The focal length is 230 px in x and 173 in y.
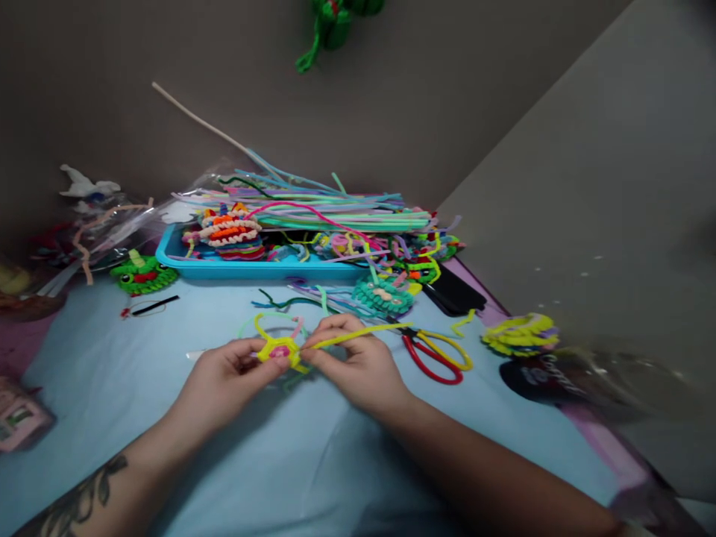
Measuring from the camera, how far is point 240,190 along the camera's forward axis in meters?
0.367

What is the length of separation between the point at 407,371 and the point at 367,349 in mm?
161

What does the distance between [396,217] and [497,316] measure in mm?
290

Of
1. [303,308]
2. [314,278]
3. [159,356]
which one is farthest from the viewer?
[314,278]

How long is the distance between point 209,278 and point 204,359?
0.707 feet

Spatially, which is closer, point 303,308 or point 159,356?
point 159,356

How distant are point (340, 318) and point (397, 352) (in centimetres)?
16.0

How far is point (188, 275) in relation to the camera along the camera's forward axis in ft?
1.071

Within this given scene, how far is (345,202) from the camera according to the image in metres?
0.411

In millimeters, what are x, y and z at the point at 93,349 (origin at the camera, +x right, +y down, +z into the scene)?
(-320, 137, 207)

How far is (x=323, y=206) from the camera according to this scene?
0.397 m

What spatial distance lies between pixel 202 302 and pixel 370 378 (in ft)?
0.848

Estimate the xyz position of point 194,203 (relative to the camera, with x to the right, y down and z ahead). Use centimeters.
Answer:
(-28.6, -15.9, 35.6)

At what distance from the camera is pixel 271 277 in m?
0.378

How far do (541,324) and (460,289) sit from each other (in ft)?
0.384

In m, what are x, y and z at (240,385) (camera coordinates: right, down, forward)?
(-0.097, 0.133, 0.179)

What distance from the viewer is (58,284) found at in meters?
0.194

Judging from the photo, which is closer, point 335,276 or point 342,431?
point 342,431

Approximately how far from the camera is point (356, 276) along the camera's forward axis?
1.351 feet

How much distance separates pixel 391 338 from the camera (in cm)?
38.7

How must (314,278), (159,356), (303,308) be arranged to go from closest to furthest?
(159,356) < (303,308) < (314,278)

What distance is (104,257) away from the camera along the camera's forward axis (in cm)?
27.3

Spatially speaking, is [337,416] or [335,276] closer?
[337,416]
